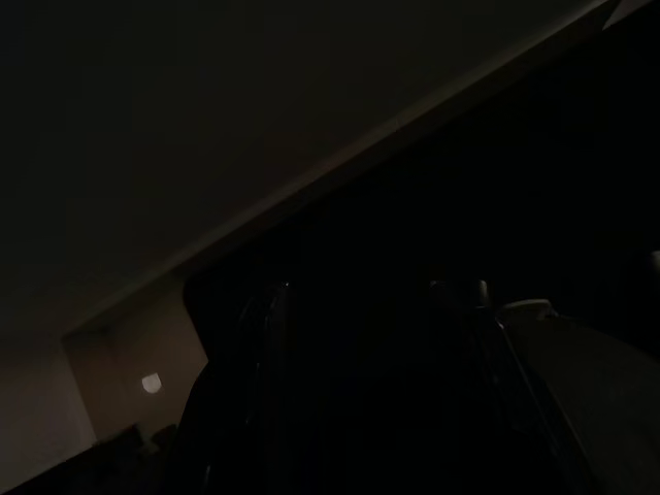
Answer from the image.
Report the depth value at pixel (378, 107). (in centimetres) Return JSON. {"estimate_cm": 45.2}
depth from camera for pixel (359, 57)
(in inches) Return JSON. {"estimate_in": 13.5}
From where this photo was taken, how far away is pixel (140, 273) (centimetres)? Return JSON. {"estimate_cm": 57.2}
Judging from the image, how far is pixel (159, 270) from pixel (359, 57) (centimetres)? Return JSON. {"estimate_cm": 41.1}
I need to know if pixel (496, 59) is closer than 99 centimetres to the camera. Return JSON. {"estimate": true}
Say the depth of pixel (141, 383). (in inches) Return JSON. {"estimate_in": 27.1}
